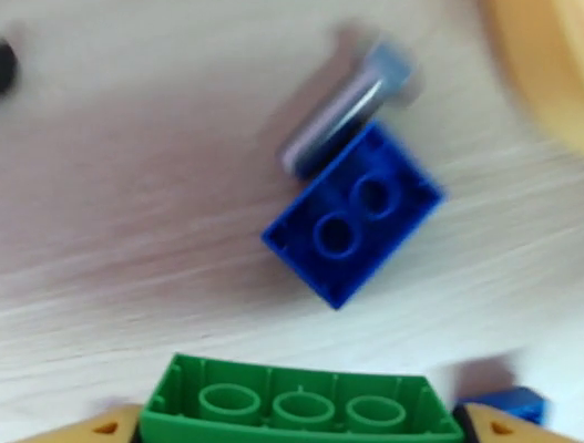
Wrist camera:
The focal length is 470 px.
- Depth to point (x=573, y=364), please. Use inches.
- 6.4 in.
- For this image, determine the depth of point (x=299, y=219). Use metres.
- 0.136 m.
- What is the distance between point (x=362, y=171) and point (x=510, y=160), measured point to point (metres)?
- 0.063 m.
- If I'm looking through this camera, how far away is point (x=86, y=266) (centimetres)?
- 15.3 cm.
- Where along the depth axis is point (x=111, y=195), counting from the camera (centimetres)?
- 15.3 cm.
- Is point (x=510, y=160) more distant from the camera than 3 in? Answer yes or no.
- Yes.
